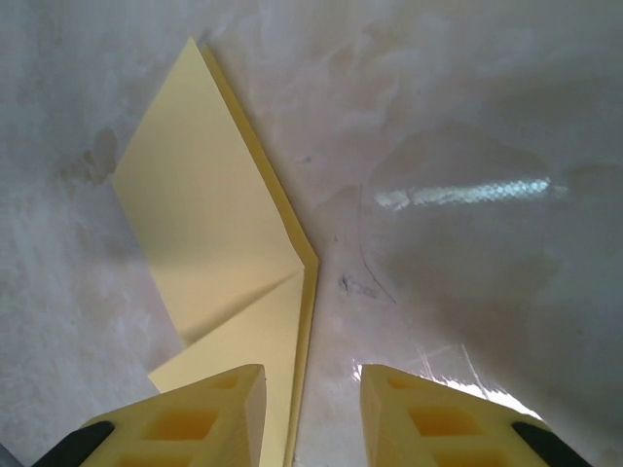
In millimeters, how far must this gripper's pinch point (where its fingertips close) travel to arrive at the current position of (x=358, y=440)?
49

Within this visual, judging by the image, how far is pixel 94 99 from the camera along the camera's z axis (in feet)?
0.653

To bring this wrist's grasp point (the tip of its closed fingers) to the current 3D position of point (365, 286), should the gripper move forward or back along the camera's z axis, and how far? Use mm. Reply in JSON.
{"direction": "forward", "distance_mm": 24}

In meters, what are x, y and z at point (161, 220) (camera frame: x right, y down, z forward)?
(-0.070, -0.008, 0.177)

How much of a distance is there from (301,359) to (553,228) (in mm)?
90

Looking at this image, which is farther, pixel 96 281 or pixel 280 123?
pixel 96 281

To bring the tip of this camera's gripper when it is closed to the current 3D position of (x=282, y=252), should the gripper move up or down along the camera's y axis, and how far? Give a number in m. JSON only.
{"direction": "up", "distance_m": 0.030}

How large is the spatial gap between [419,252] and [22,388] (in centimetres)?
41.1

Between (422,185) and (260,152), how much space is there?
60 millimetres

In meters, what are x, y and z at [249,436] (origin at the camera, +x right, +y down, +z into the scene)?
(-0.012, 0.039, 0.075)

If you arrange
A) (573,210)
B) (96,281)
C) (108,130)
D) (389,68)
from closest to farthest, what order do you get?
(573,210) → (389,68) → (108,130) → (96,281)

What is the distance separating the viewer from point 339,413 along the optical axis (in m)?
0.131

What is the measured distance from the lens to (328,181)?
120 mm

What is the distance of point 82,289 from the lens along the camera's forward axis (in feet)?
0.796

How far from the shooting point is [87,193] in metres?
0.219

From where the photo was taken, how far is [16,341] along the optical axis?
1.128ft

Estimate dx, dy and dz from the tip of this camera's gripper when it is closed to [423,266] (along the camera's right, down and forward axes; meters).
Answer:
(0.030, -0.027, 0.012)

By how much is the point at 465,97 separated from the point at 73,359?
11.67 inches

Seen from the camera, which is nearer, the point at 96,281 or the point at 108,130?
the point at 108,130

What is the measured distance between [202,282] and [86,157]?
11.5 centimetres

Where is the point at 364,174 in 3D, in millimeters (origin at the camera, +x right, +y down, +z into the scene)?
(15, -18, 113)

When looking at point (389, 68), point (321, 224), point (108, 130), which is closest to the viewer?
point (389, 68)

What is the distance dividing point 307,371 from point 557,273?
8.6cm

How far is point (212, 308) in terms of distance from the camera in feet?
0.533

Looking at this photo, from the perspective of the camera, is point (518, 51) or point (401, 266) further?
point (401, 266)

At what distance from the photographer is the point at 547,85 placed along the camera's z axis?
0.272 feet

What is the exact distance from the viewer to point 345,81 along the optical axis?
0.368 ft
